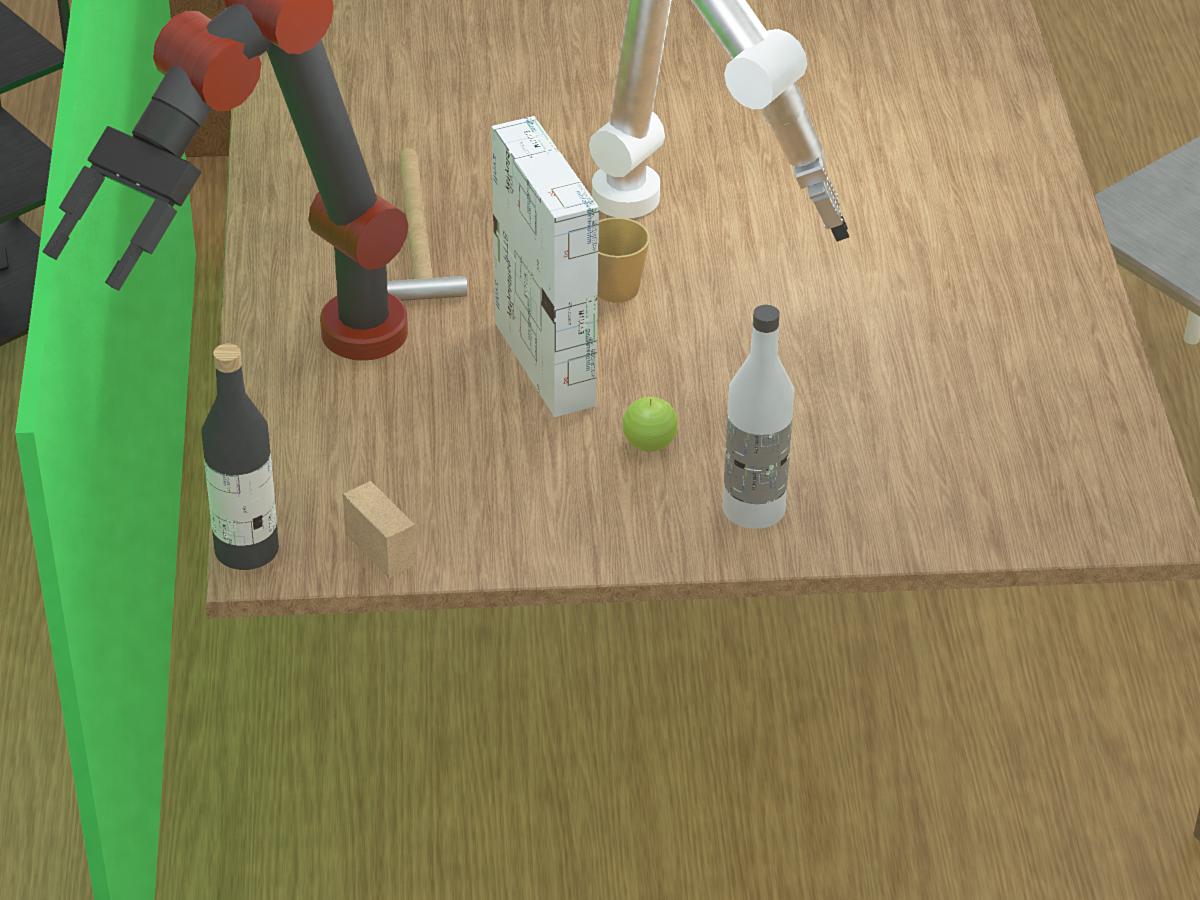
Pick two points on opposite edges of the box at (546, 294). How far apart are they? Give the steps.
Physical size: about 34.7 cm
Edge pixels: (544, 131), (549, 408)
Size in pixels = sqrt((549 - 544)^2 + (408 - 131)^2) = 277 px
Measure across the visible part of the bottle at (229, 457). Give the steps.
Physical size: about 7.5 cm
Edge pixels: (204, 460), (270, 453)
Size in pixels = sqrt((270 - 204)^2 + (460 - 453)^2) = 66 px
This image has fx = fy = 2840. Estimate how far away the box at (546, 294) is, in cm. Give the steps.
Depth = focal length * physical size / size in pixels = 2840 * 34.7 / 277 = 355.8 cm
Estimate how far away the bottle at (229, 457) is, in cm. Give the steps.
Depth = focal length * physical size / size in pixels = 2840 * 7.5 / 66 = 322.7 cm
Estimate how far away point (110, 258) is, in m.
3.883
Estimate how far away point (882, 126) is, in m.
4.009
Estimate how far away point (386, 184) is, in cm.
389.4
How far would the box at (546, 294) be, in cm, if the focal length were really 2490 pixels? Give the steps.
Depth = focal length * physical size / size in pixels = 2490 * 34.7 / 277 = 311.9 cm
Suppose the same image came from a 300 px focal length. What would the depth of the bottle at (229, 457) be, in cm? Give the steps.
Depth = focal length * physical size / size in pixels = 300 * 7.5 / 66 = 34.1 cm
